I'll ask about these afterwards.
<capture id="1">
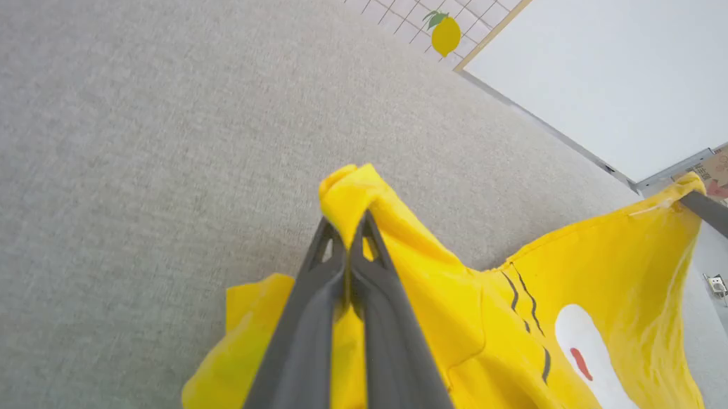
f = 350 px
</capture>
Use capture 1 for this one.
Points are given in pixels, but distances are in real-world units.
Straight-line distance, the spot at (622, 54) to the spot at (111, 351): 55.2 inches.
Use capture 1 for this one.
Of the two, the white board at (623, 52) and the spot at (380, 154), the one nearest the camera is the spot at (380, 154).
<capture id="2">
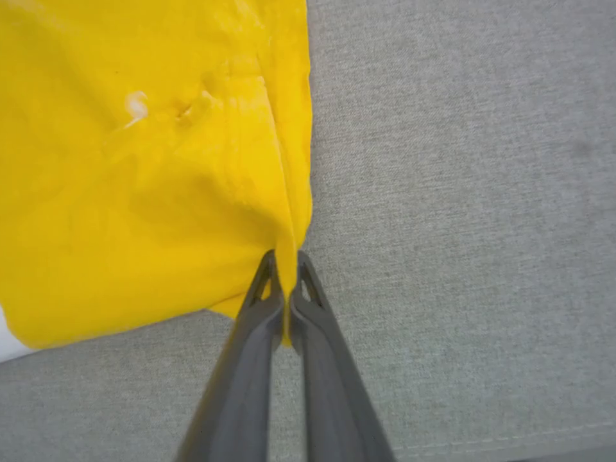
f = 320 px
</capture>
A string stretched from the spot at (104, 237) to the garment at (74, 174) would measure 1.6 inches.
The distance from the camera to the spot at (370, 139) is 5.4 inches.
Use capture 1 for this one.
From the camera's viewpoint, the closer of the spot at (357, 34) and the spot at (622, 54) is the spot at (357, 34).
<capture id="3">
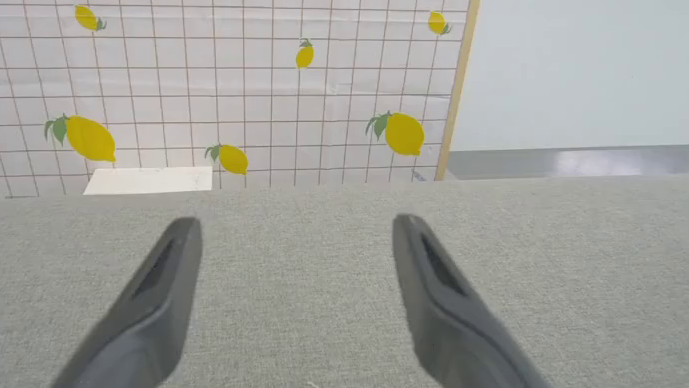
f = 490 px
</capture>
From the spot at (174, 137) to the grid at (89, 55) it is 7.7 inches.
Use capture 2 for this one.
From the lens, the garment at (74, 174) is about 5.6 inches away.
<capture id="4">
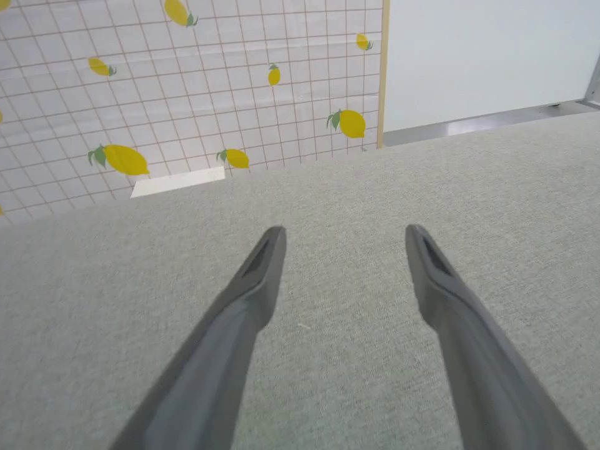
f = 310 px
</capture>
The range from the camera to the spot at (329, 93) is 30.8 inches.
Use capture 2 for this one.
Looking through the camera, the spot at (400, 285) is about 5.0 inches away.
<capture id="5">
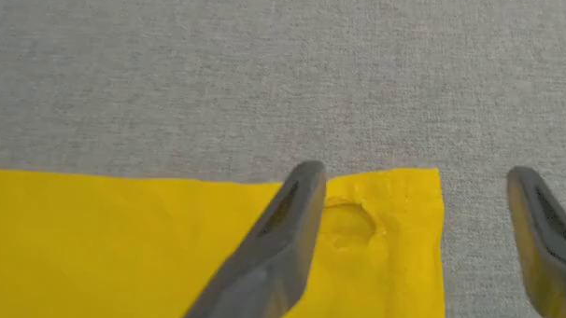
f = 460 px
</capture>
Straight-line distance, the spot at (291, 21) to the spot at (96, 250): 4.5 inches.
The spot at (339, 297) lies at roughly 5.6 inches from the camera.
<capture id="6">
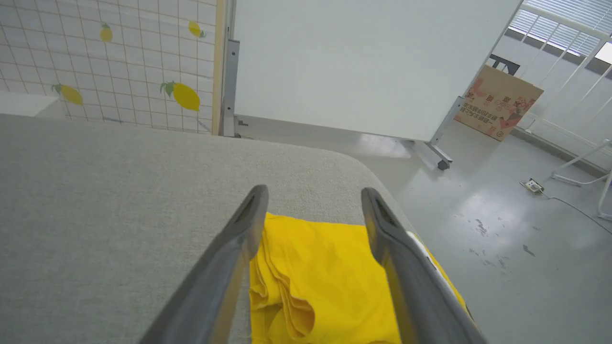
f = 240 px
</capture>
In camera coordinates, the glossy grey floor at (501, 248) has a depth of 34.9 inches.
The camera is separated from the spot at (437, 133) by 51.9 inches.
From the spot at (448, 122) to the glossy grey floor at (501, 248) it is 26.5 inches.
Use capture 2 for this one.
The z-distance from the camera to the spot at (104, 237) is 5.2 inches.
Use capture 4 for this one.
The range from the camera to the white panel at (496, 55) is 40.0 inches.
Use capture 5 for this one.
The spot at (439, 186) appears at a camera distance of 6.0 inches.
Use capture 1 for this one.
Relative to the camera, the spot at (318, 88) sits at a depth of 9.4 inches.
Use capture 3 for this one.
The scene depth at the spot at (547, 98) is 48.0 inches.
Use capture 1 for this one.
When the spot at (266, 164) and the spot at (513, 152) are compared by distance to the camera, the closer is the spot at (266, 164).
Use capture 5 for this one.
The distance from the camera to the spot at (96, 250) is 6.6 inches.
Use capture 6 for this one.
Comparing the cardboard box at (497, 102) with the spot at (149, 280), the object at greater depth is the cardboard box at (497, 102).
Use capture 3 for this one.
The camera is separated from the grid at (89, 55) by 29.6 inches.
